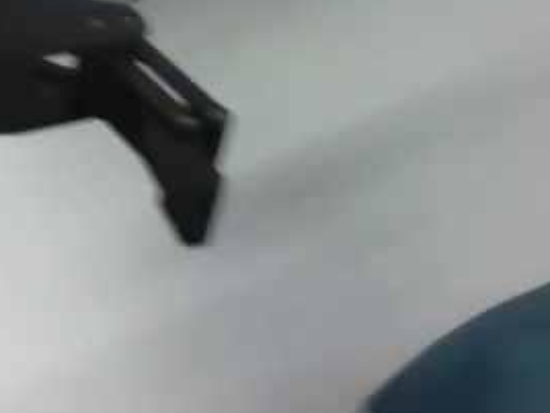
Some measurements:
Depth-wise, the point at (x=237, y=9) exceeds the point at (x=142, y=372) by 24.7 centimetres.
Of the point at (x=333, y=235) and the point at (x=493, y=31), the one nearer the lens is the point at (x=333, y=235).
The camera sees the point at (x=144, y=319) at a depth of 48.5 centimetres.
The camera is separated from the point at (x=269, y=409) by 41.6 centimetres.
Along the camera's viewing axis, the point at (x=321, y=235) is 48.8 centimetres out.
